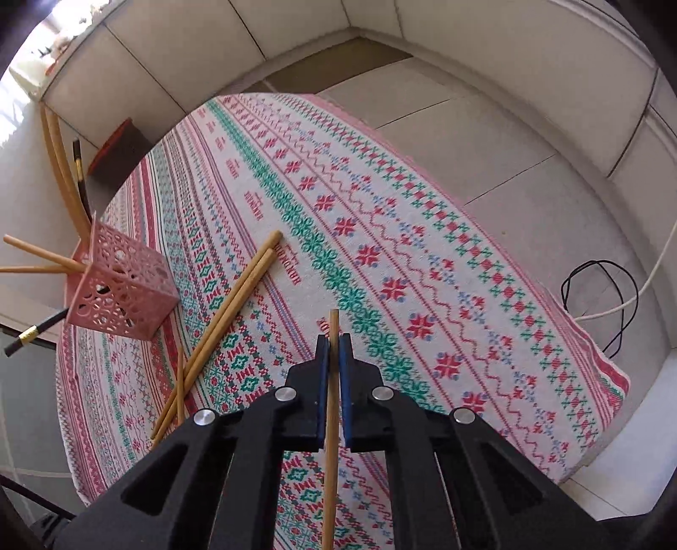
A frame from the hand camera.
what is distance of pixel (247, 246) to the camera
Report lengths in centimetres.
20.1 cm.
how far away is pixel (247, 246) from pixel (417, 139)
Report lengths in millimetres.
489 mm.
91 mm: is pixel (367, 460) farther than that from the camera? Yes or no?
Yes.
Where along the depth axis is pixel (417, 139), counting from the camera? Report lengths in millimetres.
503 mm.
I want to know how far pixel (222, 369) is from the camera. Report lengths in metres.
0.173 m.
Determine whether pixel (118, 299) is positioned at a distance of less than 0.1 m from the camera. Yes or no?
No.
